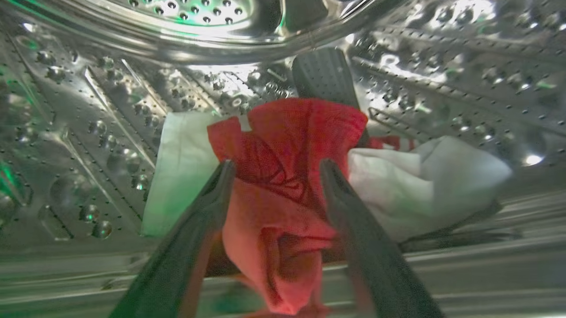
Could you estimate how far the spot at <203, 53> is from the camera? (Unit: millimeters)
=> Around 277 millimeters.
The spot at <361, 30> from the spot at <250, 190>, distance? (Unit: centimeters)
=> Around 27 centimeters.
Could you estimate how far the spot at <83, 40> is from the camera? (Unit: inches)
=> Around 8 inches.
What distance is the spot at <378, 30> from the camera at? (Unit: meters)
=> Around 0.26 meters.
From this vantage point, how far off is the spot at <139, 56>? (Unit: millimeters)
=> Around 248 millimeters.
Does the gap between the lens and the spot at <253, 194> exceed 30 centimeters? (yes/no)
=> No.
